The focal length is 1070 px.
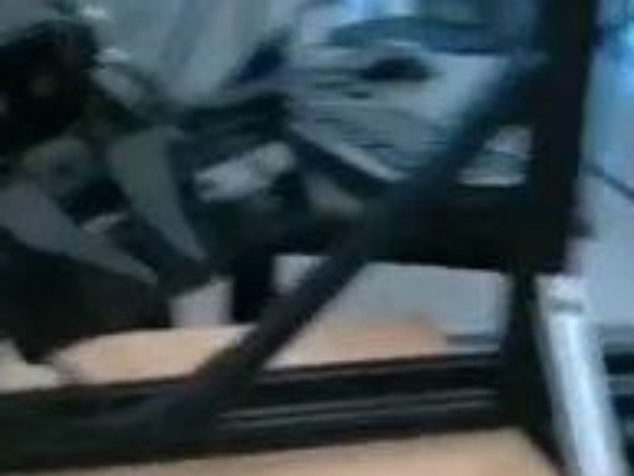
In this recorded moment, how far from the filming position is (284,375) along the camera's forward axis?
0.70 meters

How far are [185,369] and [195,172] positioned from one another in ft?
1.10

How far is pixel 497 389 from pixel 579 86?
0.20m

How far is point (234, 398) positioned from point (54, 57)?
308mm

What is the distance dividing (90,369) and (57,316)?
14.73 inches

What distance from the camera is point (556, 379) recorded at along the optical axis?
25.51 inches

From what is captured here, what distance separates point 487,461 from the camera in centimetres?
65.1

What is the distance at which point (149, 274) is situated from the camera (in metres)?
0.34

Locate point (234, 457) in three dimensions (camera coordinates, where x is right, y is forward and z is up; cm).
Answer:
(-5.1, 64.3, -13.6)

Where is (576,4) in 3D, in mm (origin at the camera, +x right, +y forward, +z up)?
(139, 597, 123)

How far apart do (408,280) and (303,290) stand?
0.27 metres

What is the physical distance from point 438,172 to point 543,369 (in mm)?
147

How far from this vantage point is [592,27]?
1.970ft

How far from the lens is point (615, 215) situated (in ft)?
11.43

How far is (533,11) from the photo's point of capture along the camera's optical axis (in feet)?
1.97

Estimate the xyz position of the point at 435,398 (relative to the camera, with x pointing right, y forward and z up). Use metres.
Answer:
(0.077, 0.690, -0.106)

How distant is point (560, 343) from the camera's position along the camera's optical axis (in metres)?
0.65

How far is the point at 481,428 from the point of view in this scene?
686 mm
